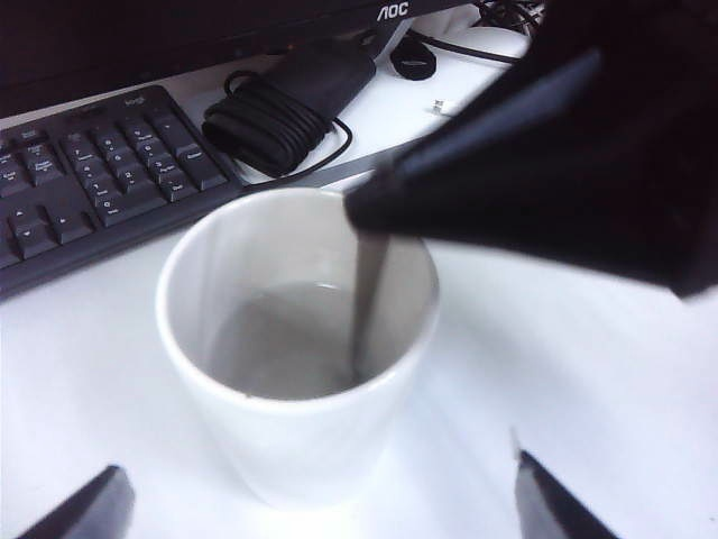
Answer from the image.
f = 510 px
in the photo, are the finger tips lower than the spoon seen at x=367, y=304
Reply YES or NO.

YES

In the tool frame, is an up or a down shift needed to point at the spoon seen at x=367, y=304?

down

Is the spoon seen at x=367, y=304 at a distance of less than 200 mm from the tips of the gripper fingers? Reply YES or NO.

YES

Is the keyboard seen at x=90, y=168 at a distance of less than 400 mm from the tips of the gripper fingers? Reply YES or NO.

YES

